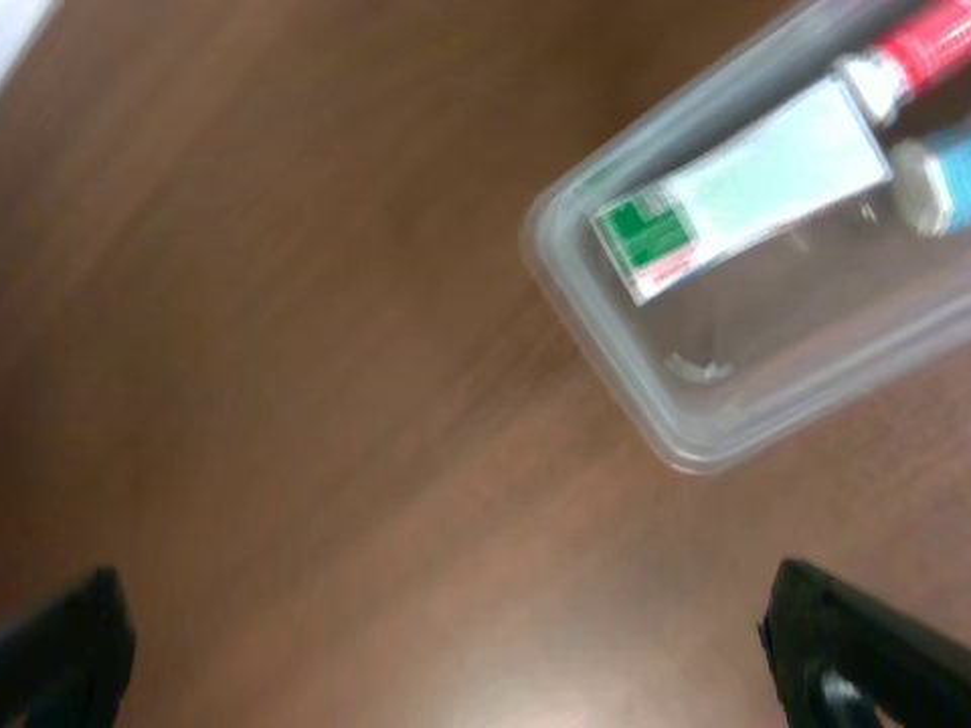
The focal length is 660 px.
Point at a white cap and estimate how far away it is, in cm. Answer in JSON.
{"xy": [872, 77], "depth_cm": 28.8}
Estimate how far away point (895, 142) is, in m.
0.317
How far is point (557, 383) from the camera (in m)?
0.381
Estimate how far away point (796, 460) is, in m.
0.347
